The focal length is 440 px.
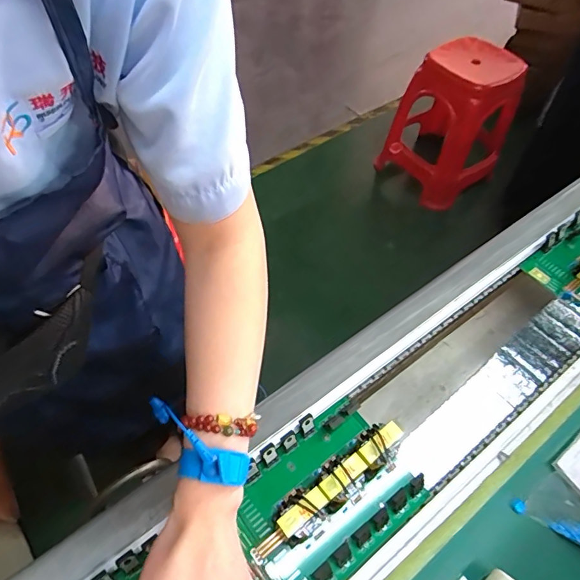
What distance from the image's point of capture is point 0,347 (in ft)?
1.247

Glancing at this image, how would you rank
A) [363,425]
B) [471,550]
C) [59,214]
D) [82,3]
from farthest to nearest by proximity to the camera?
[363,425] > [471,550] > [59,214] > [82,3]

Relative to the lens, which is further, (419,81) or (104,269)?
(419,81)

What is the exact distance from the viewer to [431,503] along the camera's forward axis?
16.09 inches

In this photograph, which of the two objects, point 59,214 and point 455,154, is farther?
point 455,154

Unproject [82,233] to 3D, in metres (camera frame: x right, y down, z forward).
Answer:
(-0.177, -0.048, 0.367)

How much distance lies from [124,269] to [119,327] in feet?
0.227

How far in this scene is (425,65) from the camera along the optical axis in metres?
1.613

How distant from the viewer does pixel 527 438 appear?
0.430 m

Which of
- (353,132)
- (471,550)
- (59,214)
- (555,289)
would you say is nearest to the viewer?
(59,214)

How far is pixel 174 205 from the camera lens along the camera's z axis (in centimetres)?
29.7

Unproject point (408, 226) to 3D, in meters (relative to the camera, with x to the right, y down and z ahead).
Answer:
(0.475, -0.258, 1.774)

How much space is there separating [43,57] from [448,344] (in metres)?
0.574

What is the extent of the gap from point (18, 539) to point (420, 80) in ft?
5.992

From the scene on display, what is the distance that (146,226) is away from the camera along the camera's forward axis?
0.511 meters

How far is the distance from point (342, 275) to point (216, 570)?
153.8 centimetres

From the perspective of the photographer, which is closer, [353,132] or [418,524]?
[418,524]

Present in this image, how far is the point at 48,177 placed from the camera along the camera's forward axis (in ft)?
0.846

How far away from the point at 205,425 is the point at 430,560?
0.769 feet

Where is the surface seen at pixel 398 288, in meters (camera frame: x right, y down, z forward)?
(0.403, -0.007, 1.633)

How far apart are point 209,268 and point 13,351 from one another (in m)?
0.205

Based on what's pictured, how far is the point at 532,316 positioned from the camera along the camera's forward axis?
65.5 cm

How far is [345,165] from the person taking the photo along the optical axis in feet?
6.915
